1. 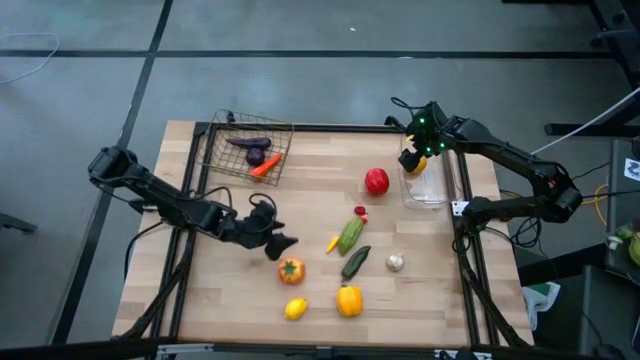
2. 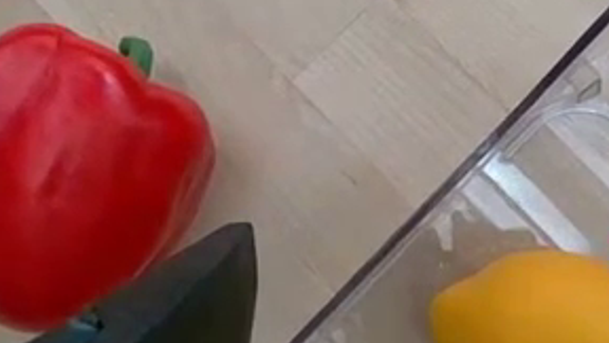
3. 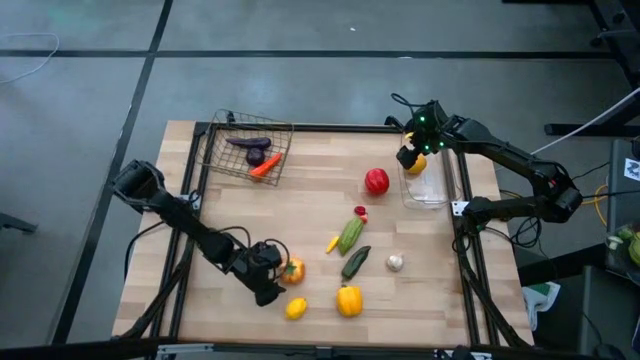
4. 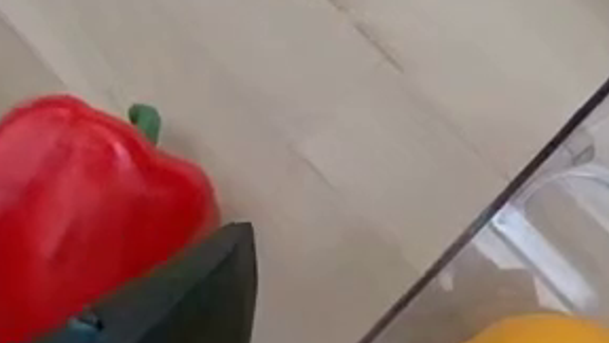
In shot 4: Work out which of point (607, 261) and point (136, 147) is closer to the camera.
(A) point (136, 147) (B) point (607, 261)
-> A
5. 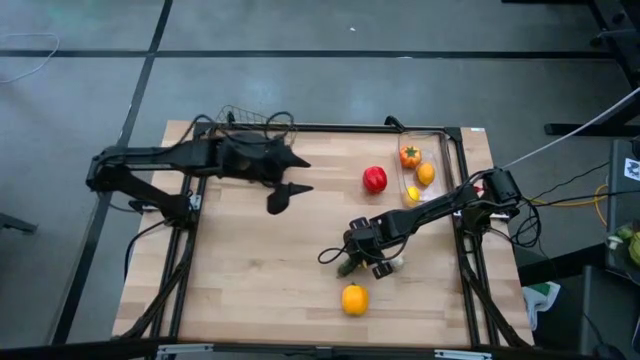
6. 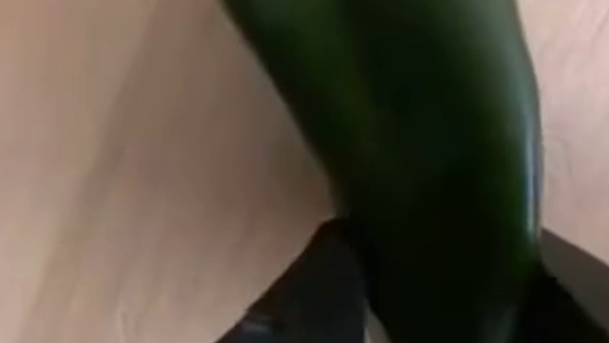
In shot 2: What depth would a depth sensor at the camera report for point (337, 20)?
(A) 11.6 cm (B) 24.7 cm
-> B
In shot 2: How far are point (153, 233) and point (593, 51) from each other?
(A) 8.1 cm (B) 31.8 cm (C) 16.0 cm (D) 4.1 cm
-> C
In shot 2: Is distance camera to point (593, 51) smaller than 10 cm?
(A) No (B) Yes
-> A
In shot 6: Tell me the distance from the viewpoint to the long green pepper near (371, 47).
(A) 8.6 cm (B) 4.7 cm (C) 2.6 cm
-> A
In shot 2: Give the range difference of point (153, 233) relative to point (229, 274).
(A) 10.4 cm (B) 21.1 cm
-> A
